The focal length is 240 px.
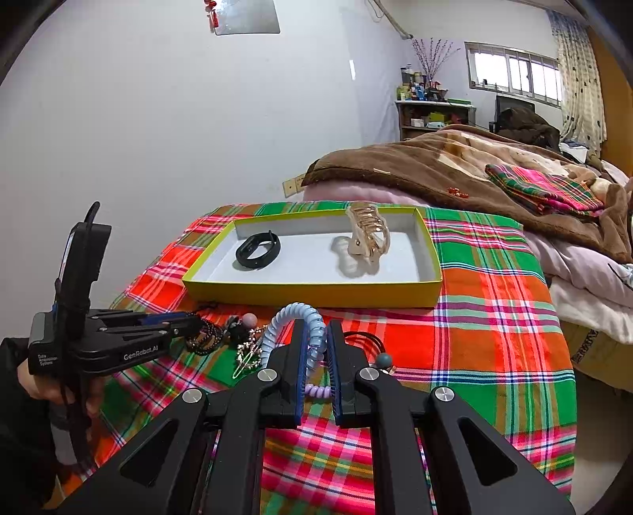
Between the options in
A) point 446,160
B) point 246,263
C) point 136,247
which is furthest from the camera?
point 136,247

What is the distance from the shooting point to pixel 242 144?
1.012 metres

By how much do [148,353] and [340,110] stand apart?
66.75 inches

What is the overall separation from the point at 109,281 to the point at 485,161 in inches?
59.34

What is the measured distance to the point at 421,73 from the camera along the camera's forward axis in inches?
68.18

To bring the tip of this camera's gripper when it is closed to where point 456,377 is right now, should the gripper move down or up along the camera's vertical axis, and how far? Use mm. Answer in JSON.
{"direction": "down", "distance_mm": 48}

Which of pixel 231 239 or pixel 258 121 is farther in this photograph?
pixel 258 121

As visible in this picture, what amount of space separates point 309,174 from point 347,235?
351 millimetres

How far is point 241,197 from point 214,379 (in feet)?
3.453

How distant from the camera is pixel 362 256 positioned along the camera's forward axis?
0.287 metres

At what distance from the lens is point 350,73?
4.352ft

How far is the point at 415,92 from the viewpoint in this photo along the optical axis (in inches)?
68.34

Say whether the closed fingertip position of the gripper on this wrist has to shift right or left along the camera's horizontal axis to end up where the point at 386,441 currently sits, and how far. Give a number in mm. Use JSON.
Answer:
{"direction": "right", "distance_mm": 17}

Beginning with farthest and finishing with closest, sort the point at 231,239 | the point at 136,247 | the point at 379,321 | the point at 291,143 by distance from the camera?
1. the point at 291,143
2. the point at 136,247
3. the point at 231,239
4. the point at 379,321

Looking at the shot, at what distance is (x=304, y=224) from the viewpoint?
35.0 centimetres

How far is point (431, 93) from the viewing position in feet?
5.363

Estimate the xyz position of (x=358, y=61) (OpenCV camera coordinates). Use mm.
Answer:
(330, -1540, 1334)

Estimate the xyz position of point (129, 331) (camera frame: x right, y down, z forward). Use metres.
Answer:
(-0.138, 0.049, 0.138)

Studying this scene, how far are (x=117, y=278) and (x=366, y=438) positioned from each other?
1055 millimetres

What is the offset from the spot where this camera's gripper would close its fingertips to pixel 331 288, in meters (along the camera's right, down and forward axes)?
(0.014, -0.017, 0.084)

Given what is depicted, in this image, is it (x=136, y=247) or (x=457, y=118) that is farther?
(x=457, y=118)

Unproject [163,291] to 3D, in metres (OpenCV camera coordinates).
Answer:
(-0.217, 0.036, 0.299)

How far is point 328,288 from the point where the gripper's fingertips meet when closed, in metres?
0.087

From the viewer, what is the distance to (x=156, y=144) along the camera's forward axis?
72.1cm

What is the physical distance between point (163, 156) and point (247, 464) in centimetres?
105.0

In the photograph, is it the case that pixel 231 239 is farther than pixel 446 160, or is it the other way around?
pixel 446 160

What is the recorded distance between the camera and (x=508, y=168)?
1.768 ft
